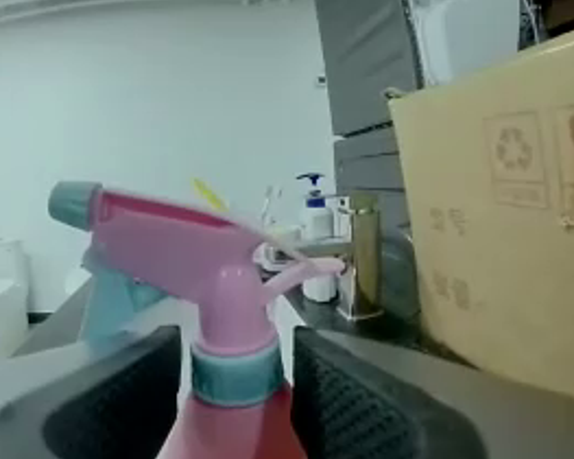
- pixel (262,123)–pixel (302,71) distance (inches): 22.2
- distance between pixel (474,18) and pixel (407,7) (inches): 6.5
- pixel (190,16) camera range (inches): 85.2
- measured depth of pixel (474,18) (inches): 25.0
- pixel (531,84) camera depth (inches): 7.4
